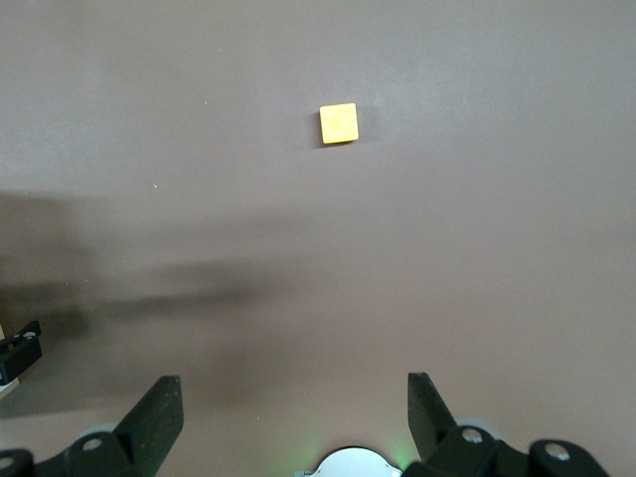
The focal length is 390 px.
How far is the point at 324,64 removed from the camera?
560 mm

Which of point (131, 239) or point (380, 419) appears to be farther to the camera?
point (380, 419)

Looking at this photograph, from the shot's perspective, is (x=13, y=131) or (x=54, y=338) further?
(x=54, y=338)

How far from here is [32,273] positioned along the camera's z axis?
633mm

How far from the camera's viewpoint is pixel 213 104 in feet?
1.886

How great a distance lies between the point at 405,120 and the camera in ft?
1.885

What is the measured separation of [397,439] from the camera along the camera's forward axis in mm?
688

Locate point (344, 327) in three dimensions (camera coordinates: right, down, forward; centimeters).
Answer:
(4.0, 14.6, 64.4)

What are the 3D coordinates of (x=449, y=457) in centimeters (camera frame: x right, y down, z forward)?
(3.2, 5.5, 9.6)

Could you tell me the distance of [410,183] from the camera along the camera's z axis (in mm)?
594

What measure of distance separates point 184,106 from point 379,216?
0.340 metres

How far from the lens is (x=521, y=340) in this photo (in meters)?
0.645

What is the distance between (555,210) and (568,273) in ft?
0.360

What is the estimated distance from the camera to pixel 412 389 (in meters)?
0.141

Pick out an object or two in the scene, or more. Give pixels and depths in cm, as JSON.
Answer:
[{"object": "yellow block", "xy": [338, 124], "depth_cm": 53.5}]

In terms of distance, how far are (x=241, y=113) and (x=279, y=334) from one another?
360mm

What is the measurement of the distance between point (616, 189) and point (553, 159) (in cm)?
11.3
